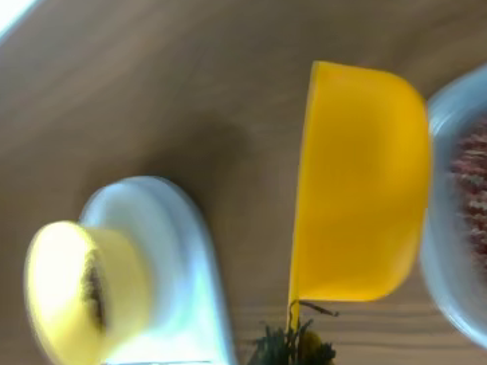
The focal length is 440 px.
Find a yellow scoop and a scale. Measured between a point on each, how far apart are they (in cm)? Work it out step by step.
Yellow scoop: pixel (362, 191), depth ≈ 11.2 cm
Scale: pixel (169, 364), depth ≈ 36.3 cm
Offset across the image ≈ 19.0 cm
Depth offset = 36.3 - 11.2 = 25.1 cm
Total distance = √(offset across the image² + depth offset²) = √(19.0² + 25.1²) = 31.5 cm
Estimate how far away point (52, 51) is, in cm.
49.8
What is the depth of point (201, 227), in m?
0.364
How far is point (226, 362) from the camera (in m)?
0.334
